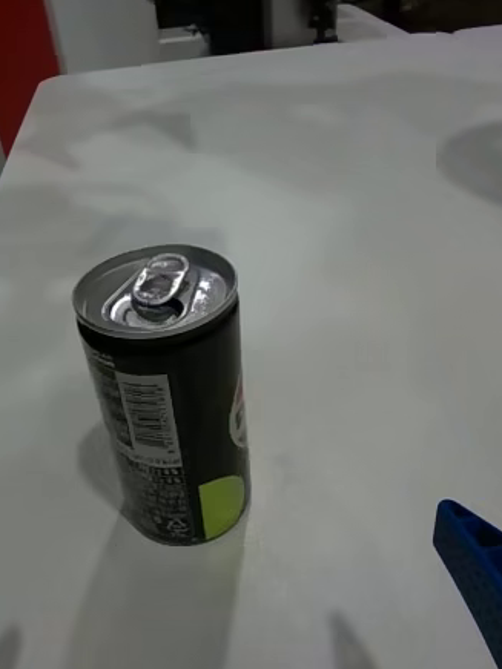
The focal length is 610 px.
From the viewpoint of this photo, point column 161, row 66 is 85 cm away.
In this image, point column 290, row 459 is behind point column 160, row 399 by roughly 8 cm.
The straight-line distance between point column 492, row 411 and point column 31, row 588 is 21 cm.
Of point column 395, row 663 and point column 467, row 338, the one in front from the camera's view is point column 395, row 663.
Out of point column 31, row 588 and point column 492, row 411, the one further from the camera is point column 492, row 411.
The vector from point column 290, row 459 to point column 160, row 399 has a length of 10 cm.
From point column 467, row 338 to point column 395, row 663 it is 19 cm.
